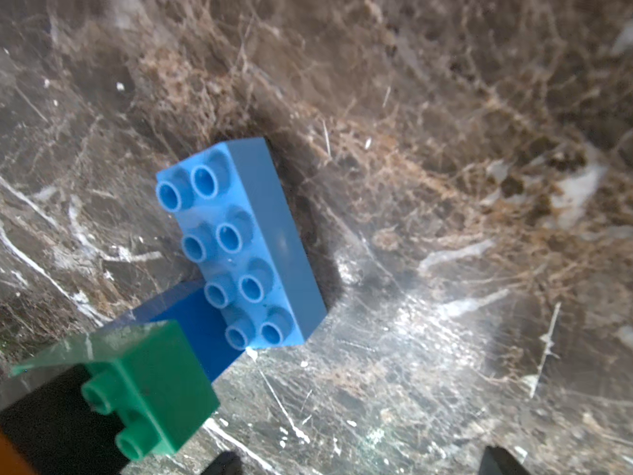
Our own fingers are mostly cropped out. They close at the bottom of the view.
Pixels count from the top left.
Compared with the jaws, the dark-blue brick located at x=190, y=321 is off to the left.
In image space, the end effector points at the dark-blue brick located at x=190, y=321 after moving up.
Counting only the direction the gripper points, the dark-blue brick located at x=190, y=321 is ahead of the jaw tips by three centimetres.
